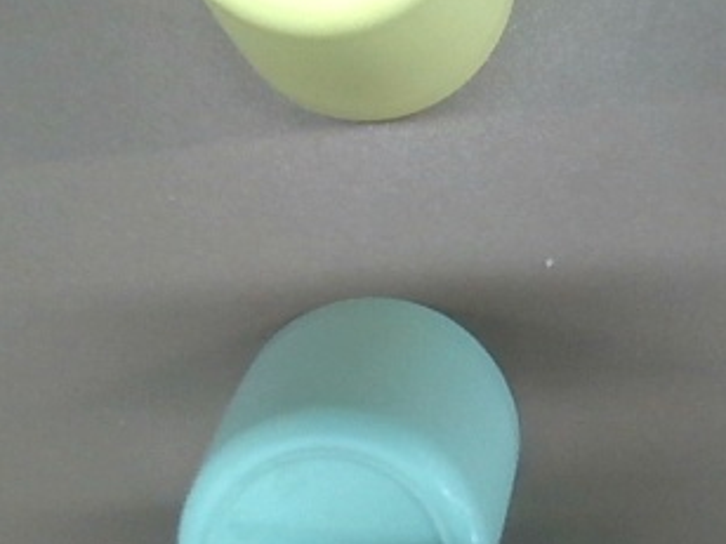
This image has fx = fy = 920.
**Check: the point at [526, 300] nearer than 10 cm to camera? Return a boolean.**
False

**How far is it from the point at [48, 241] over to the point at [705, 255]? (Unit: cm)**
That's roughly 17.4 cm.

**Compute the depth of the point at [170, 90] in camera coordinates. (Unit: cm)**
Approximately 24.2 cm.

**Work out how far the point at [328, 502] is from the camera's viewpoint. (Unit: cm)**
Depth: 15.7 cm.

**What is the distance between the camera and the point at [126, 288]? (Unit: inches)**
The camera is 9.8 in from the point at [126, 288].

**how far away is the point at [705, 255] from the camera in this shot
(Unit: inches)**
The depth is 9.1 in.

